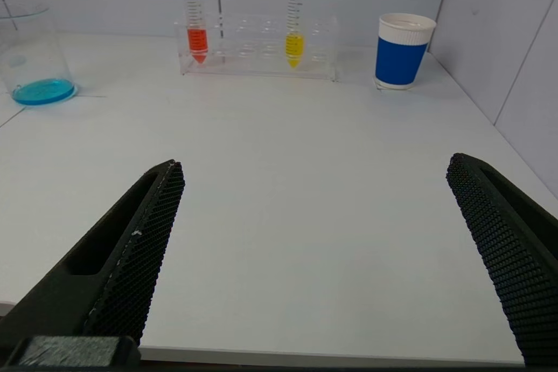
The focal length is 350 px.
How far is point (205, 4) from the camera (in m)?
0.636
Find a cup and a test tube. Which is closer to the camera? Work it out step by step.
Cup: at (406, 28), depth ≈ 45.5 cm
Test tube: at (196, 27), depth ≈ 51.5 cm
Comparison: 45.5 < 51.5
Closer: cup
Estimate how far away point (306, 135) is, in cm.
40.7
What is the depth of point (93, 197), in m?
0.310
